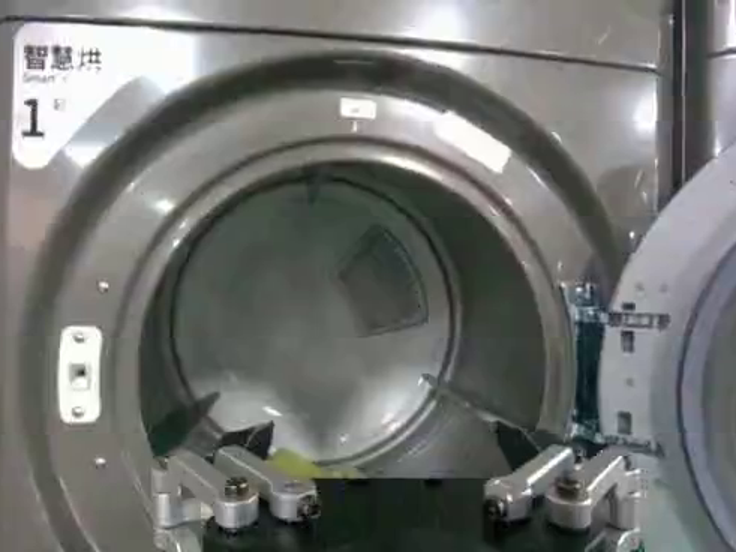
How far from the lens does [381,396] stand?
0.063 metres

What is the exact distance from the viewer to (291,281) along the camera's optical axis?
0.063 metres

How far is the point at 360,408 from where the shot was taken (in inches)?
2.48

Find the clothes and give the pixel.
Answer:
(306,468)

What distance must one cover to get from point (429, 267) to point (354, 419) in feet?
0.070

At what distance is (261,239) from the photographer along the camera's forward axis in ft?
0.203

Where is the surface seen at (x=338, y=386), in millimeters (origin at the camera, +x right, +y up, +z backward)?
(-4, -14, -63)

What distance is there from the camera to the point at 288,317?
2.46 inches

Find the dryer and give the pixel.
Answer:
[57, 225]

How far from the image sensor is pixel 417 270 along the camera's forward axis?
0.063m

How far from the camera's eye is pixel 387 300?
64mm

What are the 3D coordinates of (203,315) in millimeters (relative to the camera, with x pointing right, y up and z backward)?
(-20, -5, -61)

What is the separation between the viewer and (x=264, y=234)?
0.062 meters
